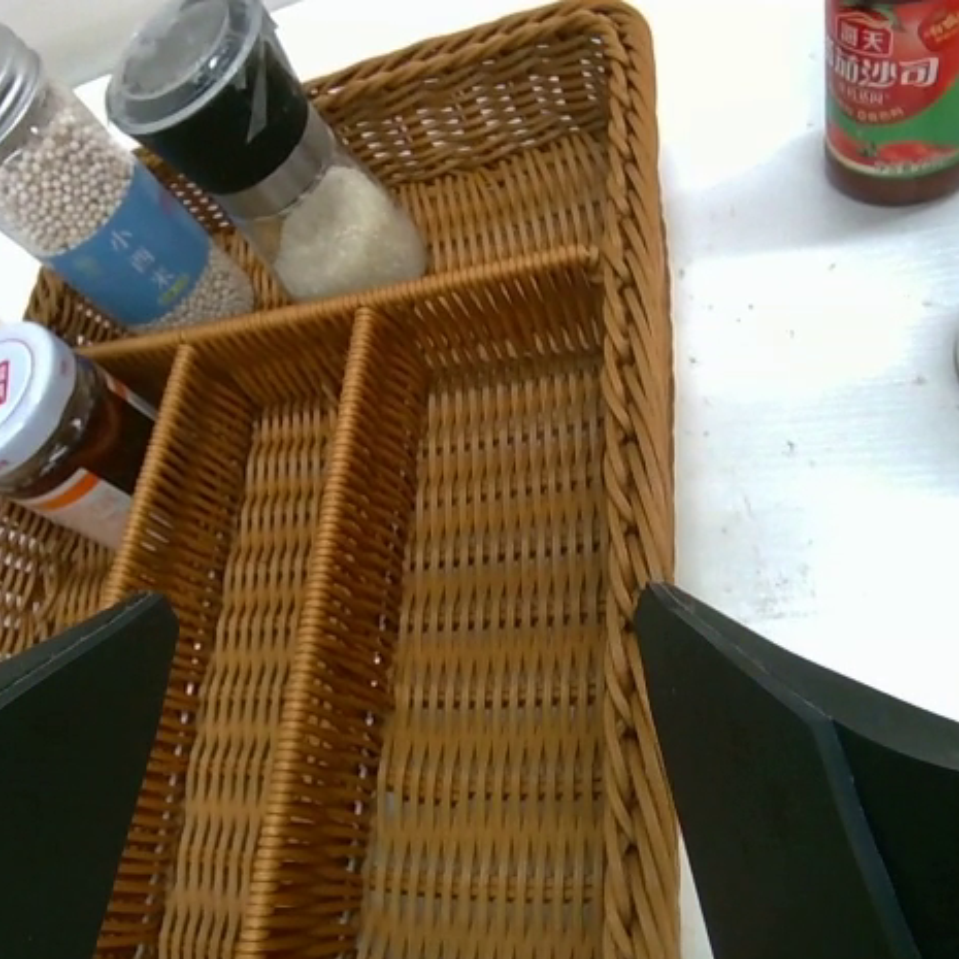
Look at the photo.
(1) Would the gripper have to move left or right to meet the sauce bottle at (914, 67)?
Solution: right
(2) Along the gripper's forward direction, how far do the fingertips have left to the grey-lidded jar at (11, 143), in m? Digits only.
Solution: 0.196
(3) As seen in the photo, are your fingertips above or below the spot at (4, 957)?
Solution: above
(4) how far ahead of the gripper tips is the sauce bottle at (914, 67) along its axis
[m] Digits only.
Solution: 0.168
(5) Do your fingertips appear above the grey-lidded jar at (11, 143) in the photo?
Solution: no
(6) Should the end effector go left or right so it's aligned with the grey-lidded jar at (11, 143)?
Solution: left
